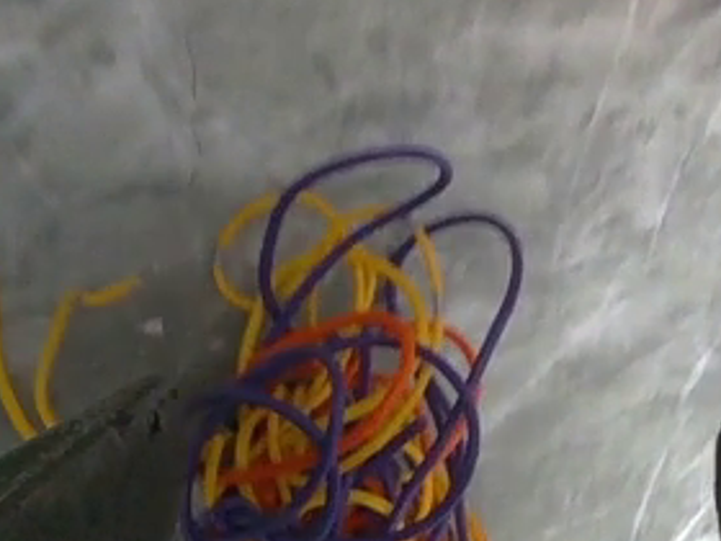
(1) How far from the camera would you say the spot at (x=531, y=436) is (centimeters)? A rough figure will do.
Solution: 22 cm
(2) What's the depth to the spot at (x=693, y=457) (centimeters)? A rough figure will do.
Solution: 24 cm
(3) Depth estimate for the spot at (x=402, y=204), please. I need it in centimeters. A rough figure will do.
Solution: 19 cm
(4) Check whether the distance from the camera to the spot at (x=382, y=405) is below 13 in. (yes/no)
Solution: yes
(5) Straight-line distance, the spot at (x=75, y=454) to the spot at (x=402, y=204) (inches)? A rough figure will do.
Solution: 3 in
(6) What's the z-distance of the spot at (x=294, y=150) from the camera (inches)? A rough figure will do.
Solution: 7 in
